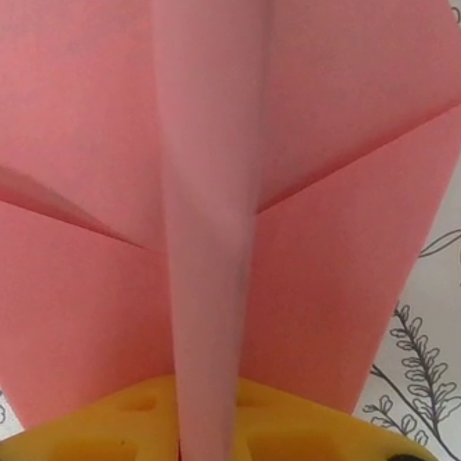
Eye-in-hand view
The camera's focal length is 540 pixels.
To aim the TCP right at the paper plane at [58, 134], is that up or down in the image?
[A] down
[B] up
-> B
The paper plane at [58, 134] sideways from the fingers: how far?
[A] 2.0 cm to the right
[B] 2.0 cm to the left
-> B
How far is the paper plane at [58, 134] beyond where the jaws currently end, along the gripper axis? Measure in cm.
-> 0.8 cm
